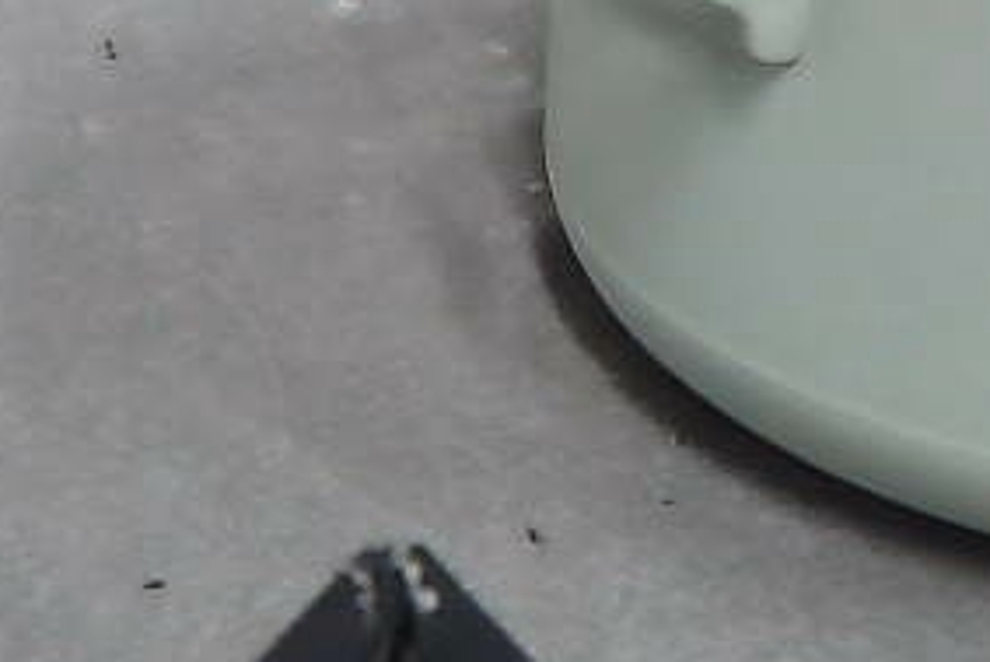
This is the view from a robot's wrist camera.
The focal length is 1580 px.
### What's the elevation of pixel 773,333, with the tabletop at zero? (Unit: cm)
4.5

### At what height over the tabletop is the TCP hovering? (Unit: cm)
11.5

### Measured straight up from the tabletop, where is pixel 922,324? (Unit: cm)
5.8

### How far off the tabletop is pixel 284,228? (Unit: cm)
0.0

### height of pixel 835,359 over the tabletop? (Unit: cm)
4.5

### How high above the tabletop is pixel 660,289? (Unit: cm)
3.9

